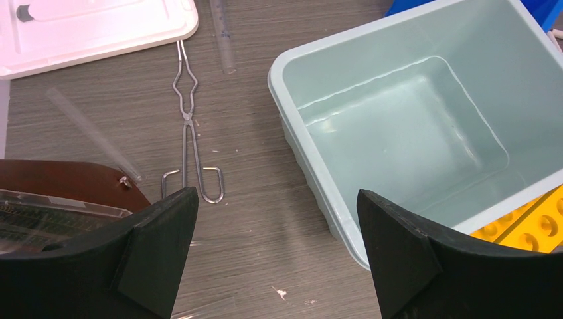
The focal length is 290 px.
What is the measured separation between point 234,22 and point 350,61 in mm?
223

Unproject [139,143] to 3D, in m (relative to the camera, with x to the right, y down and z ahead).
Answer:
(-0.188, -0.021, 0.379)

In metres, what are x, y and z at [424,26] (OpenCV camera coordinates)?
(0.159, -0.148, 0.315)

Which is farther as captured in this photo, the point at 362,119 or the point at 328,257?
the point at 362,119

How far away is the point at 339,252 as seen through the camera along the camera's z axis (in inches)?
14.24

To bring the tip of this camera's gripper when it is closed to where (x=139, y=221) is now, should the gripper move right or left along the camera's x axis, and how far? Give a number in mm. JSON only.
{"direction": "left", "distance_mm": 45}

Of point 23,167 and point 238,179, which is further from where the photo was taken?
point 238,179

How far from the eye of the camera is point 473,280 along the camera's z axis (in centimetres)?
6.0

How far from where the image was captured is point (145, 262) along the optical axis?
0.093 meters

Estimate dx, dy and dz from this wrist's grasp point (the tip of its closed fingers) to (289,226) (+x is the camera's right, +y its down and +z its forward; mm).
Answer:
(13, 67, 216)

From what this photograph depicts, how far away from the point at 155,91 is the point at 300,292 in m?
0.329

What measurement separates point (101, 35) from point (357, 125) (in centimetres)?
39.2

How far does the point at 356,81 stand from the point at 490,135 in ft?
0.637

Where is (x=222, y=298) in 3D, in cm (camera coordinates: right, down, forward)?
(-7.0, 16.4, 33.7)

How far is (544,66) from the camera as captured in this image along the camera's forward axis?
11.76 inches

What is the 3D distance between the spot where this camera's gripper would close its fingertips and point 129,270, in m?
0.079

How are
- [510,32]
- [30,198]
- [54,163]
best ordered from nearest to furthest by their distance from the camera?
[30,198], [54,163], [510,32]

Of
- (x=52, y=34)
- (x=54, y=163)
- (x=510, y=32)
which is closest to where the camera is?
(x=54, y=163)

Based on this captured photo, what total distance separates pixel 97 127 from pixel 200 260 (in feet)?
0.736

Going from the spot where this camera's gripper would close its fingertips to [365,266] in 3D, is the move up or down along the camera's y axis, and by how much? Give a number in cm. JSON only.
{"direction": "down", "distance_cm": 6.4}

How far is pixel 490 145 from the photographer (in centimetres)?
38.3

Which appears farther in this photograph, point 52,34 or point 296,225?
point 52,34

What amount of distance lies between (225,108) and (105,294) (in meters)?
0.348

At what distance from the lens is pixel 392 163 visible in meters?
0.395

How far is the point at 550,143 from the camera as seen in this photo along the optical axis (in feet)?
1.032

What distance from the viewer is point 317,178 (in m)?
0.238

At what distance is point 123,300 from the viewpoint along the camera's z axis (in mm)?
80
